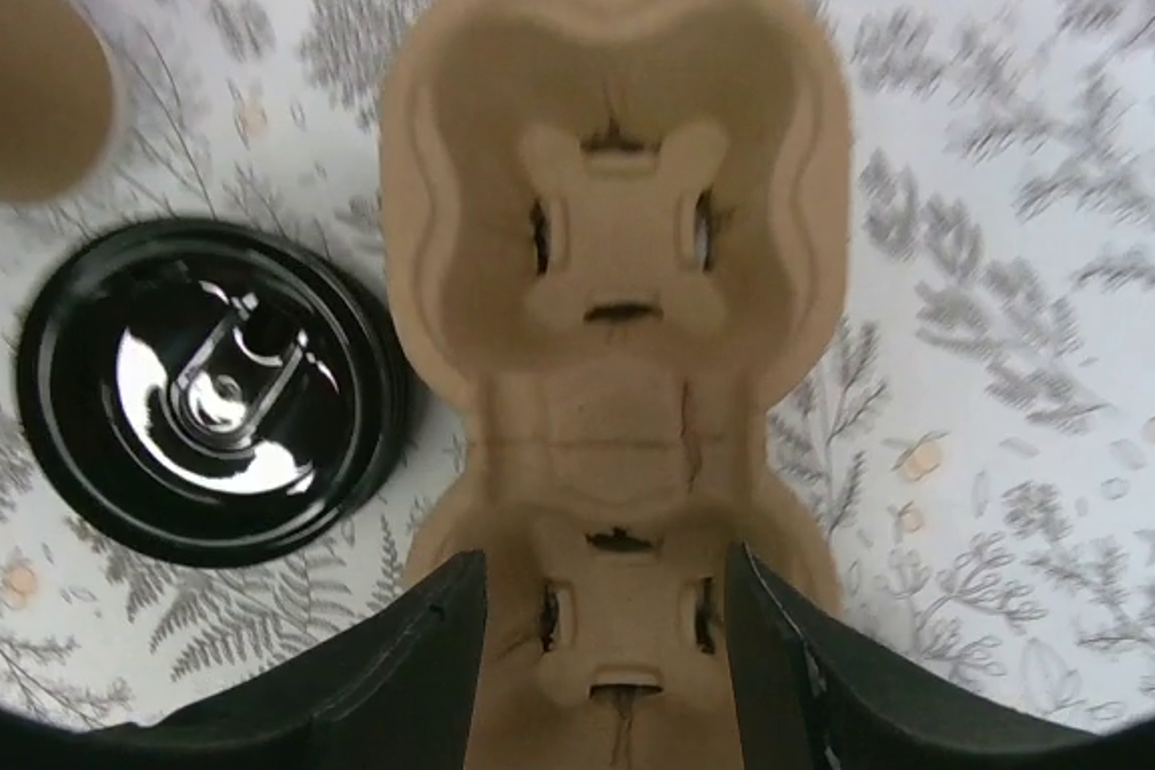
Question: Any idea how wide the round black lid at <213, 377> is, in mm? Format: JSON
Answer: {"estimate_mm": 94}

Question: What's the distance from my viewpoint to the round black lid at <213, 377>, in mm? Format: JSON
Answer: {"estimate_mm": 210}

